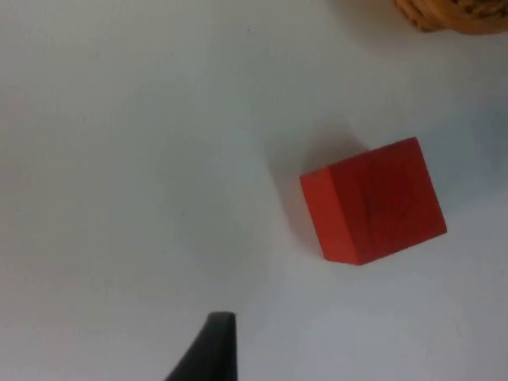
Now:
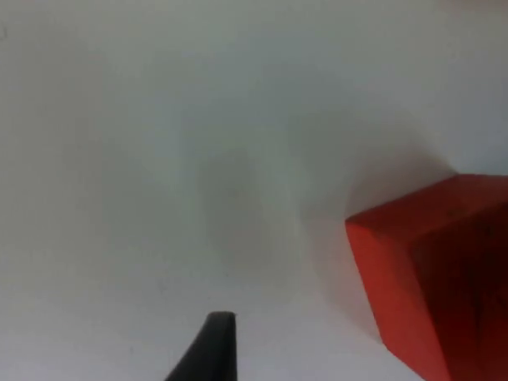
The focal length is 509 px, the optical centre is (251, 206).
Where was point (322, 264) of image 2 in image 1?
[285, 204]
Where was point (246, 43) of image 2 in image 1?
[238, 66]
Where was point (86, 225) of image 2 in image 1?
[137, 171]
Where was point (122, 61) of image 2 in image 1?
[164, 74]
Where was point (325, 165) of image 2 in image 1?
[286, 142]
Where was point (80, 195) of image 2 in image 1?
[134, 152]
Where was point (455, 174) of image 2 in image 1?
[369, 152]
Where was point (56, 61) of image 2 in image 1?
[124, 72]
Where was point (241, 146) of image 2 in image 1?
[234, 128]
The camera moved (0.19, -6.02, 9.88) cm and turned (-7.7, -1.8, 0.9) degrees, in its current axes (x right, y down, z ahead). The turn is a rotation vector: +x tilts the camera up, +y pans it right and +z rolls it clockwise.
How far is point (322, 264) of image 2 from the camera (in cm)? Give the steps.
Same point in image 1: (285, 204)
Lens distortion: small
Without the rotation = (285, 204) rotated by (7.7, 1.8, -0.9) degrees = (301, 134)
Shift in y = 134 - 264 = -130 px
Pixels from centre = 134 - 206 = -72 px
Depth = (focal length * move down - pixels from centre * move ahead) / shift = (509 * (-6.02) - (-72) * 9.88) / (-130) = (-3064.18 - (-711.36)) / (-130) = -2352.82 / (-130) = 18.1 cm
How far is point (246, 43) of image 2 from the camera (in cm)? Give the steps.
Same point in image 1: (238, 66)
Lens distortion: small
Without the rotation = (238, 66) rotated by (7.7, 1.8, -0.9) degrees = (251, -11)
Shift in y = -11 - 43 = -54 px
Pixels from centre = -11 - 206 = -217 px
Depth = (focal length * move down - pixels from centre * move ahead) / shift = (509 * (-6.02) - (-217) * 9.88) / (-54) = (-3064.18 - (-2143.96)) / (-54) = -920.22 / (-54) = 17.0 cm
